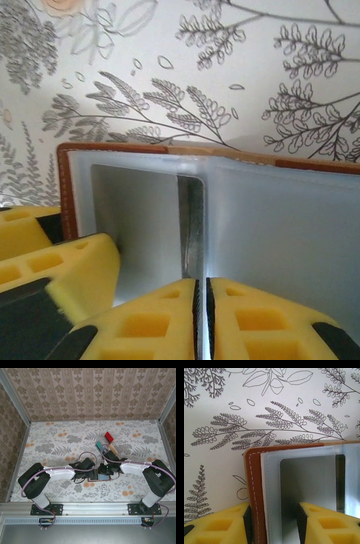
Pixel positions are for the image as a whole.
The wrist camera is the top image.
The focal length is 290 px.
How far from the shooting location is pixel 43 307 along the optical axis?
0.087 metres

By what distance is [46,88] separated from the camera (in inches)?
5.84

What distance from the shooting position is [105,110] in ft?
0.418

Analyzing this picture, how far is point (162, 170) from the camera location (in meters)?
0.103

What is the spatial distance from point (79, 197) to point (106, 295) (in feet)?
0.146

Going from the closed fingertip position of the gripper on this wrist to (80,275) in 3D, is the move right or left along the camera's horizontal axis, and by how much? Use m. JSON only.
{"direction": "left", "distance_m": 0.041}

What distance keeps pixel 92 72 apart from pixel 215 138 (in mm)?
65

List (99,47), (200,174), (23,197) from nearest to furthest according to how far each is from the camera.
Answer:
(200,174) → (99,47) → (23,197)

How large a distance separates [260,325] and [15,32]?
171mm

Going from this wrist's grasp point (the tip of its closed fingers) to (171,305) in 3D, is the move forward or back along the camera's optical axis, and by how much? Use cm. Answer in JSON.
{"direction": "back", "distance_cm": 2.1}

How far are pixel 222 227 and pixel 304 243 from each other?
2.6 centimetres

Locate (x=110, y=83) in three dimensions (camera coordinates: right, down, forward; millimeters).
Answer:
(-29, -40, 122)

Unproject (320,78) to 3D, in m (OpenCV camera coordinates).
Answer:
(0.038, -0.027, 0.076)

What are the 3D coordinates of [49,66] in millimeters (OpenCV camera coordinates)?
(-62, -54, 143)

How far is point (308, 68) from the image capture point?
0.254 feet

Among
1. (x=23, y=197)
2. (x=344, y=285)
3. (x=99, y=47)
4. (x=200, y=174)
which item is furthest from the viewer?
(x=23, y=197)

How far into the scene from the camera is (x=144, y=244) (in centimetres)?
11.8

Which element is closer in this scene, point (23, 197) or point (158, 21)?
point (158, 21)

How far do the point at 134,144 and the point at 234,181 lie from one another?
4.8cm

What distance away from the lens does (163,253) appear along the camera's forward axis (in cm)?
11.2

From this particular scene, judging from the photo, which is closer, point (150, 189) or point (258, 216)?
point (258, 216)

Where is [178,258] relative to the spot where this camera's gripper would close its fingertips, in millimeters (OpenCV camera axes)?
(-8, -7, 15)

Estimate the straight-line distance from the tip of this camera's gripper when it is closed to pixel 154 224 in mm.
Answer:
31

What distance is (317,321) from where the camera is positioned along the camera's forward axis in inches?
2.42

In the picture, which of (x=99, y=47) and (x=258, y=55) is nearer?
(x=258, y=55)

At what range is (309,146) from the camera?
0.268 ft
